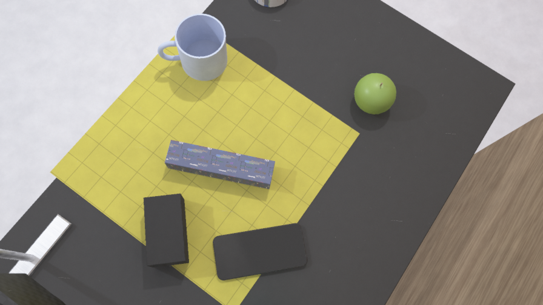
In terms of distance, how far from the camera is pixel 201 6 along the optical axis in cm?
180.3

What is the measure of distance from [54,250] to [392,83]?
66.2 centimetres

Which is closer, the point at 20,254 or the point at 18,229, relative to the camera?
the point at 20,254

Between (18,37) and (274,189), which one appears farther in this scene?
(18,37)

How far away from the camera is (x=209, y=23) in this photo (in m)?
0.85

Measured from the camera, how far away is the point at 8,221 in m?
1.53

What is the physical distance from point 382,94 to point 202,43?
14.24 inches

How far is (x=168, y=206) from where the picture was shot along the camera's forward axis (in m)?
0.76

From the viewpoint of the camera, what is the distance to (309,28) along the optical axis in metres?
0.94

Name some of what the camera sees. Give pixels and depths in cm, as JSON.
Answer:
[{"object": "box", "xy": [219, 164], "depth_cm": 80.3}, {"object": "mug", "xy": [199, 43], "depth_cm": 90.8}, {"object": "phone", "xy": [259, 251], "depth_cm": 79.4}]

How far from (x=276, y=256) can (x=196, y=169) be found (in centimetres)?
20.5

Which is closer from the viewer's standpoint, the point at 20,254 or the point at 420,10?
the point at 20,254

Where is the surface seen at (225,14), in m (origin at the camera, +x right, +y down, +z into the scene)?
(-0.094, -0.280, 0.936)

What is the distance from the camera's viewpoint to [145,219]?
2.473 feet

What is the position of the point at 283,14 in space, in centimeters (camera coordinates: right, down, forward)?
(2.4, -28.3, 94.4)

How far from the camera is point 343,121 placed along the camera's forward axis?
2.896ft

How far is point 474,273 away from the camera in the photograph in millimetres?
780

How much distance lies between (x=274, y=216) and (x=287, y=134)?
0.513 ft
